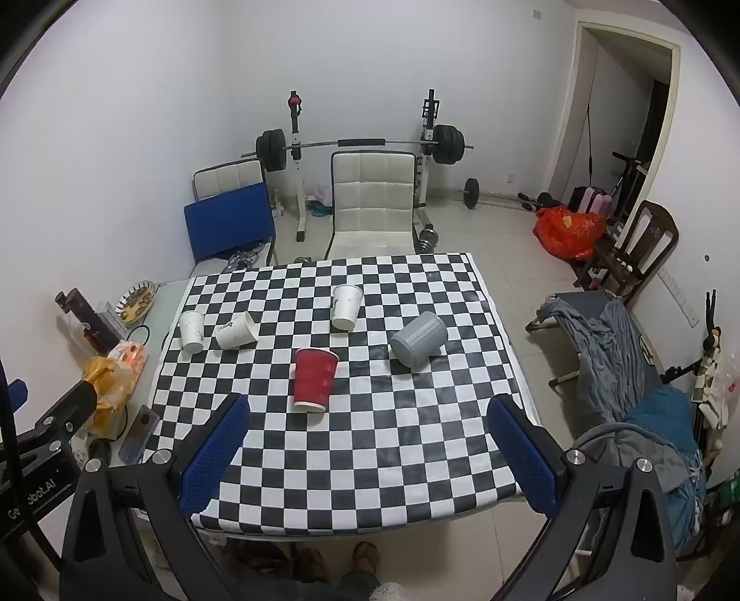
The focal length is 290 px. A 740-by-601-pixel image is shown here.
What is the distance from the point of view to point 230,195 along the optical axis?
125.0cm

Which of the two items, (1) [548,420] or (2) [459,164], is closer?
(1) [548,420]

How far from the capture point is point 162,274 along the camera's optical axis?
1.03 meters

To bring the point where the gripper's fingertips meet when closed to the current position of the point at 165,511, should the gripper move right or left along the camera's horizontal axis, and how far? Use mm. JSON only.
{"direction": "left", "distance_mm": 52}

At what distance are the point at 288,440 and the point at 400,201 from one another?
4.020 feet

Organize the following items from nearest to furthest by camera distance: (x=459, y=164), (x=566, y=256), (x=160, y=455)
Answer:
(x=160, y=455) < (x=566, y=256) < (x=459, y=164)

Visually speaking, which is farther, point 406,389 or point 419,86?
point 419,86

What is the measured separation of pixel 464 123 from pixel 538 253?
133.9cm

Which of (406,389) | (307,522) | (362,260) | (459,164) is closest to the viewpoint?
(307,522)

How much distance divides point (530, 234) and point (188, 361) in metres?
2.79

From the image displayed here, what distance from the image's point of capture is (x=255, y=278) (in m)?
0.81

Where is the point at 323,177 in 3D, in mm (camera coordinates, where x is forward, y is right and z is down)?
(2293, -397, -1197)

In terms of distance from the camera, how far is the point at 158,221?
3.211ft

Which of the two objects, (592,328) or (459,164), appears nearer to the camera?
(592,328)

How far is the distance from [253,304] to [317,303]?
182mm

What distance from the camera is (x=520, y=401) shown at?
0.57 m

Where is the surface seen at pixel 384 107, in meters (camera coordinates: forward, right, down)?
(1.895, 0.134, -1.692)

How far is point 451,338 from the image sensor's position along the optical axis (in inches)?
26.82

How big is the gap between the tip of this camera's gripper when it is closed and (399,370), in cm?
50.9

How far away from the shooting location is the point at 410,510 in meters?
0.43

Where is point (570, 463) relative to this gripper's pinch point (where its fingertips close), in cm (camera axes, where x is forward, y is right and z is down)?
(-6.6, 6.2, 1.0)

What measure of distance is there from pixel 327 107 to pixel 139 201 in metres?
1.68

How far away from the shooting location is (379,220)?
4.716 feet

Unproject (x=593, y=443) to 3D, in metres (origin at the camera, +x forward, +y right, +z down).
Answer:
(0.945, 1.083, 0.626)

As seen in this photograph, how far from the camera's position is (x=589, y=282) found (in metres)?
1.89

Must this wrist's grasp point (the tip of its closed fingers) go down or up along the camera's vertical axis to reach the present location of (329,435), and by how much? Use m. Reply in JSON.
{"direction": "down", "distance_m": 0.206}

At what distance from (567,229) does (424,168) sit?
132.7 cm
